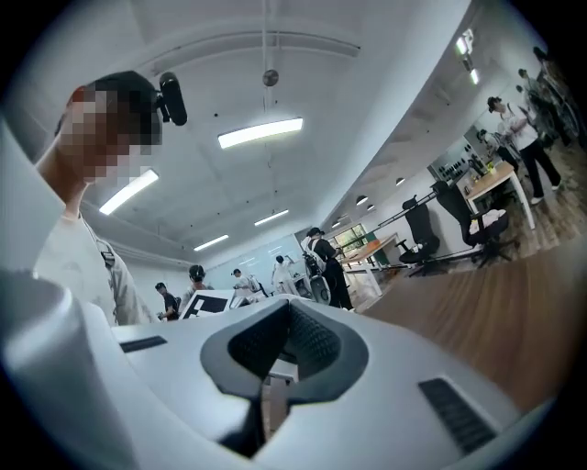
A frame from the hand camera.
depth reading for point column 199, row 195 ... 10.3 feet
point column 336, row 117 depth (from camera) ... 7.8 feet
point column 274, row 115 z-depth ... 7.0 feet
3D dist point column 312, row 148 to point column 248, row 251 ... 13.6 feet
